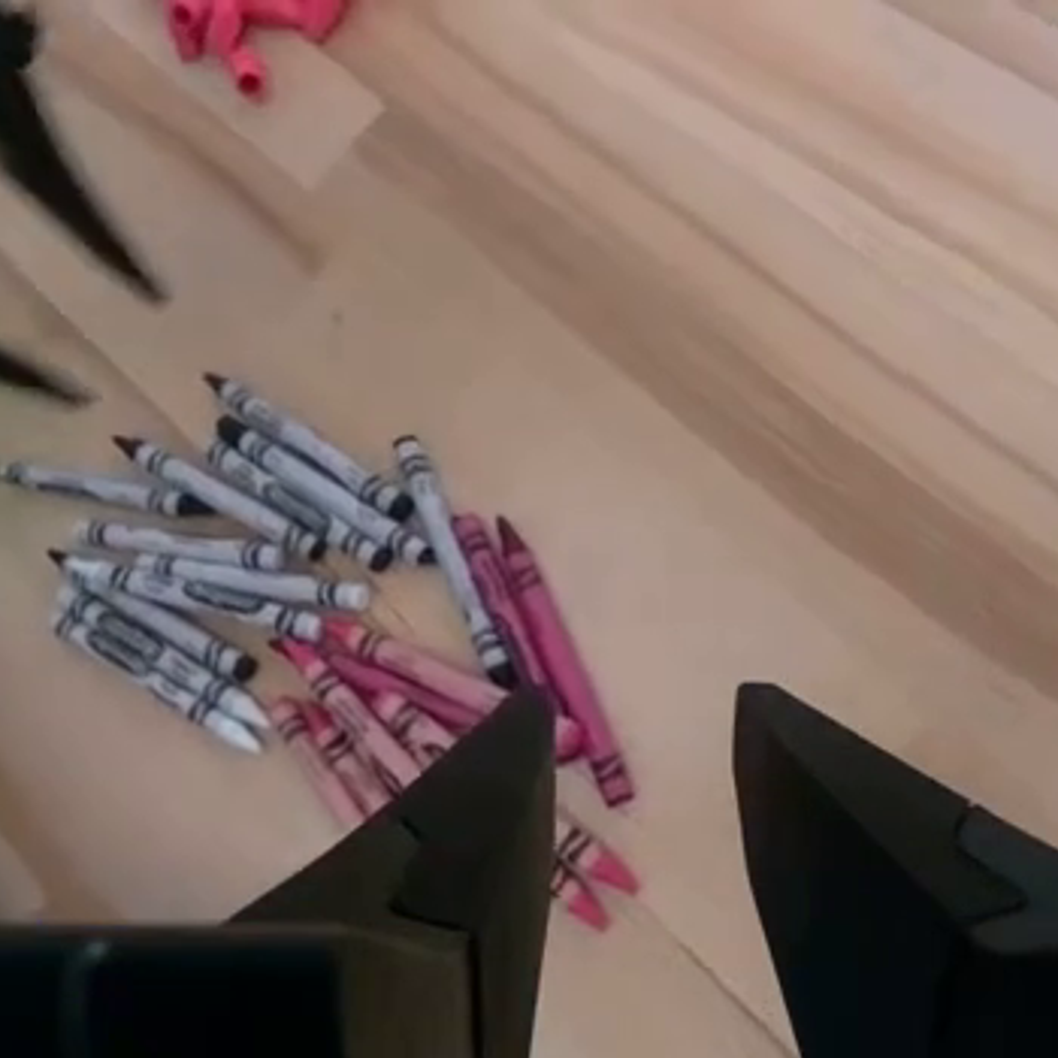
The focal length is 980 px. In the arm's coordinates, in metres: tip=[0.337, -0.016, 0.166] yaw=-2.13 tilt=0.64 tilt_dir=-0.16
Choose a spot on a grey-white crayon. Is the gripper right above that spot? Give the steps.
Grey-white crayon: at (418, 467)
Spot straight below the gripper: (773, 753)
Offset right in the picture ≈ -0.105 m
Offset up in the picture ≈ 0.088 m
Picture right, in the arm's axes = (cos(yaw), sin(yaw)) = (cos(-2.13), sin(-2.13)) = (-0.531, -0.848)
Picture up, in the arm's axes = (-sin(yaw), cos(yaw)) = (0.848, -0.531)
Move = offset right × picture right + offset up × picture up = -0.105 × (-0.531, -0.848) + 0.088 × (0.848, -0.531) = (0.130, 0.042) m
Goal = tip + move = (0.337, -0.016) + (0.130, 0.042) = (0.467, 0.026) m
Distance to move = √(0.130² + 0.042²) = 0.137 m
Lined up (within 0.02 m)? 0.137 ≥ 0.02, so no
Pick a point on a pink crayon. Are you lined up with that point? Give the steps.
Pink crayon: at (382, 651)
Spot straight below the gripper: (773, 753)
Offset right in the picture ≈ -0.113 m
Offset up in the picture ≈ 0.030 m
Picture right, in the arm's axes = (cos(yaw), sin(yaw)) = (cos(-2.13), sin(-2.13)) = (-0.531, -0.848)
Picture up, in the arm's axes = (-sin(yaw), cos(yaw)) = (0.848, -0.531)
Move = offset right × picture right + offset up × picture up = -0.113 × (-0.531, -0.848) + 0.030 × (0.848, -0.531) = (0.085, 0.080) m
Goal = tip + move = (0.337, -0.016) + (0.085, 0.080) = (0.422, 0.064) m
Distance to move = √(0.085² + 0.080²) = 0.117 m
Lined up (within 0.02 m)? 0.117 ≥ 0.02, so no
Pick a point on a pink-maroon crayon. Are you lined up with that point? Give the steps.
Pink-maroon crayon: at (563, 666)
Spot straight below the gripper: (773, 753)
Offset right in the picture ≈ -0.058 m
Offset up in the picture ≈ 0.025 m
Picture right, in the arm's axes = (cos(yaw), sin(yaw)) = (cos(-2.13), sin(-2.13)) = (-0.531, -0.848)
Picture up, in the arm's axes = (-sin(yaw), cos(yaw)) = (0.848, -0.531)
Move = offset right × picture right + offset up × picture up = -0.058 × (-0.531, -0.848) + 0.025 × (0.848, -0.531) = (0.052, 0.036) m
Goal = tip + move = (0.337, -0.016) + (0.052, 0.036) = (0.389, 0.020) m
Distance to move = √(0.052² + 0.036²) = 0.063 m
Lined up (within 0.02 m)? 0.063 ≥ 0.02, so no
